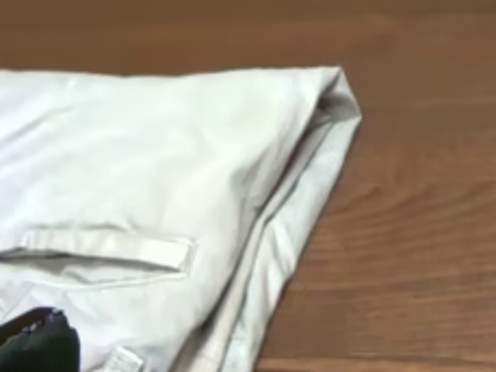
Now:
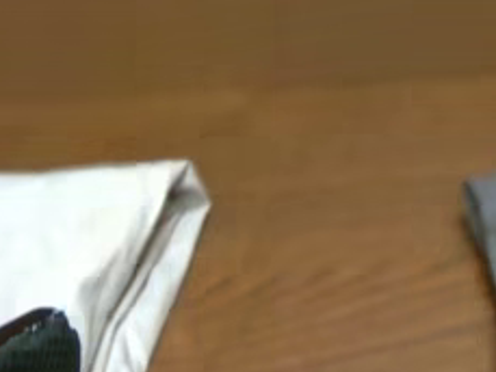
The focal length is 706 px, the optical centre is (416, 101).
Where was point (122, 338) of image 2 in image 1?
[271, 234]
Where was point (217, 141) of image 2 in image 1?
[366, 59]
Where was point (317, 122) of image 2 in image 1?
[472, 44]
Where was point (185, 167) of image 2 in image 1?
[337, 74]
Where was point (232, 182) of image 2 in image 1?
[382, 98]
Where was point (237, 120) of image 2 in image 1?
[388, 41]
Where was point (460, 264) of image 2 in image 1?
out of view
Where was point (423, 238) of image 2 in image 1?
out of view
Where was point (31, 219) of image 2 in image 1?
[186, 112]
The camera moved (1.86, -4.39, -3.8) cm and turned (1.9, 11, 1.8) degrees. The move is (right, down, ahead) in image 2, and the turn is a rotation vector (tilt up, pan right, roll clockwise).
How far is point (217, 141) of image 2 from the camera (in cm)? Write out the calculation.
Match in image 1: (366, 59)
Lens distortion: small
Corrected for the turn = (366, 59) rotated by (-1.9, -11, -1.8) degrees = (225, 85)
Parallax in y = 85 - 141 = -56 px
Pixels from centre = 85 - 101 = -16 px
Depth = (focal length * move down - pixels from centre * move ahead) / parallax = (706 * (-4.39) - (-16) * (-3.8)) / (-56) = (-3099.34 - 60.8) / (-56) = -3160.14 / (-56) = 56.4 cm
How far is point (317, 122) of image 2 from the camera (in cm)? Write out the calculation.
Match in image 1: (472, 44)
Lens distortion: small
Corrected for the turn = (472, 44) rotated by (-1.9, -11, -1.8) degrees = (335, 68)
Parallax in y = 68 - 122 = -54 px
Pixels from centre = 68 - 101 = -33 px
Depth = (focal length * move down - pixels from centre * move ahead) / parallax = (706 * (-4.39) - (-33) * (-3.8)) / (-54) = (-3099.34 - 125.4) / (-54) = -3224.74 / (-54) = 59.7 cm
